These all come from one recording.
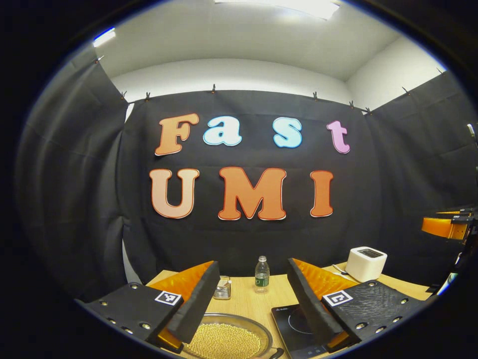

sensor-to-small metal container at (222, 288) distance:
20 inches.
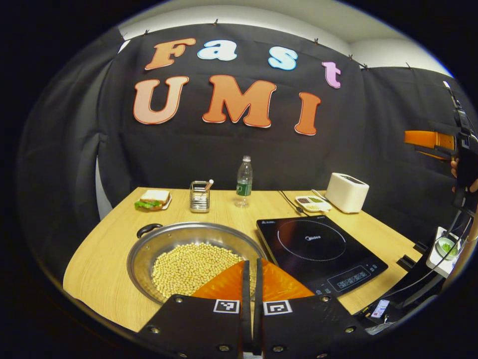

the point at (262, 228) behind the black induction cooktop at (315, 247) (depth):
3 inches.
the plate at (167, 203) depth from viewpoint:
23 inches.
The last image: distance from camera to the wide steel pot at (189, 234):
14 inches.
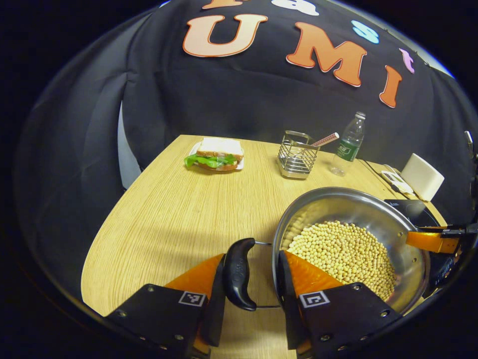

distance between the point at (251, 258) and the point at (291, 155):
11 inches.
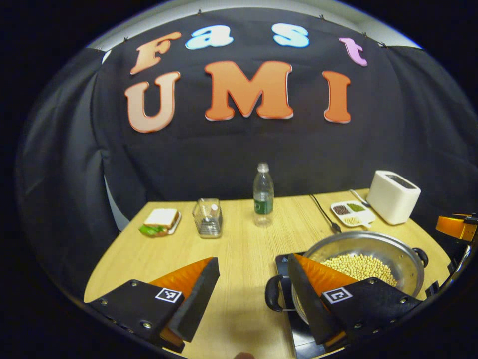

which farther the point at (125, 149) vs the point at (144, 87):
The point at (125, 149).
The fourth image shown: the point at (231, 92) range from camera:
23 inches.
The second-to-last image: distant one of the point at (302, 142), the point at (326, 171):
The point at (326, 171).
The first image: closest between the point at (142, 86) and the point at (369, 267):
The point at (369, 267).
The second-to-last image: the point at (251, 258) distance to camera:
7 inches.
